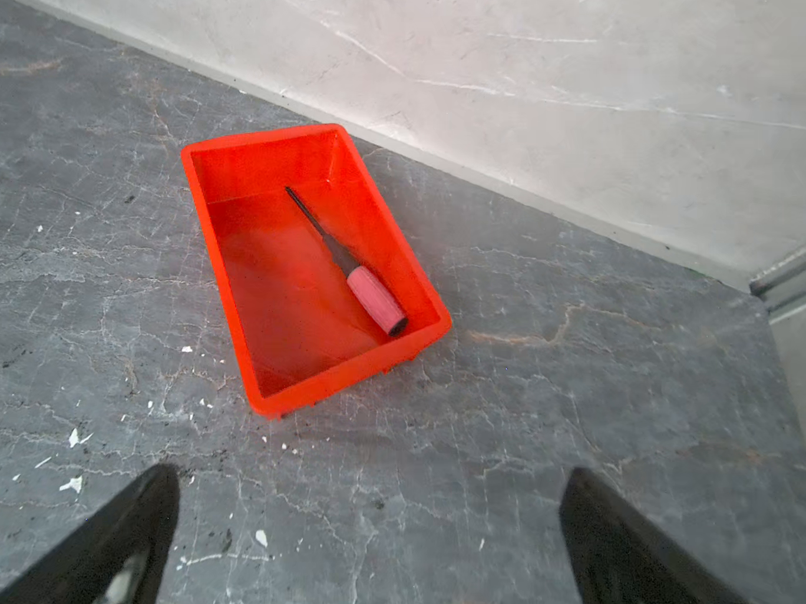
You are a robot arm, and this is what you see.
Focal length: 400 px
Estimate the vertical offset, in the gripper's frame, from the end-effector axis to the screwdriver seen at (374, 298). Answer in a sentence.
You'd move 7.0cm down.

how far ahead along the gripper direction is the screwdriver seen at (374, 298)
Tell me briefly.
The screwdriver seen at (374, 298): 18.3cm.

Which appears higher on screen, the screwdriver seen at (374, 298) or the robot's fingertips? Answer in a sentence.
In the picture, the screwdriver seen at (374, 298) appears higher than the robot's fingertips.

